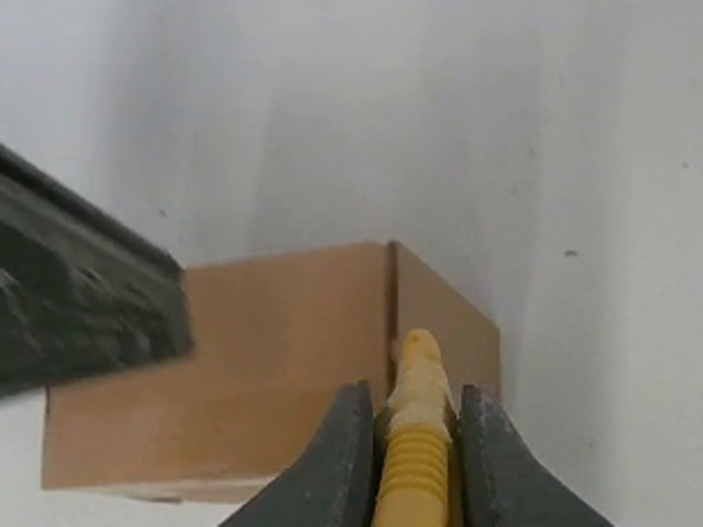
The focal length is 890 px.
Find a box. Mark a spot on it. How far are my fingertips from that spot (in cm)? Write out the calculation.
Where the fingertips would meet: at (423, 412), depth ≈ 14.9 cm
Box: at (292, 326), depth ≈ 23.8 cm
Forward = object depth - fingertip depth = 23.8 - 14.9 = 8.9 cm
Right of the fingertips ≈ -3.6 cm
Down from the fingertips ≈ -1.3 cm
Straight-line distance = √(forward² + right² + down²) = √(8.9² + (-3.6)² + (-1.3)²) = 9.7 cm
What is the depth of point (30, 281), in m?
0.138
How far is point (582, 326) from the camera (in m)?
0.314
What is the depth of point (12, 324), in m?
0.139
